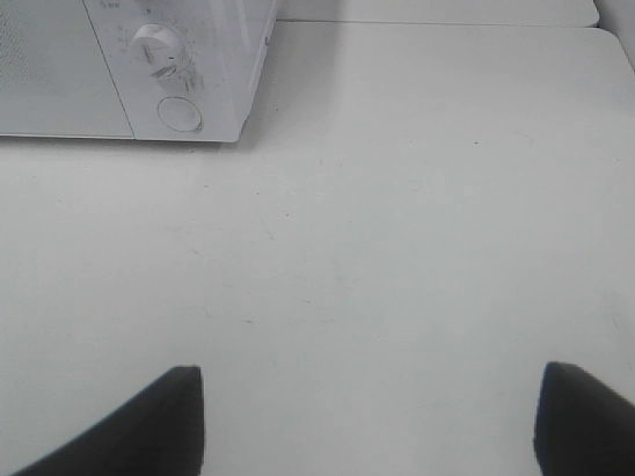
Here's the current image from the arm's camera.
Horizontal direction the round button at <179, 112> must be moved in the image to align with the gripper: right.
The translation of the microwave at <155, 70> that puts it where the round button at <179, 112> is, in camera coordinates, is 0.1 cm to the right, 2.0 cm down and 5.0 cm forward.
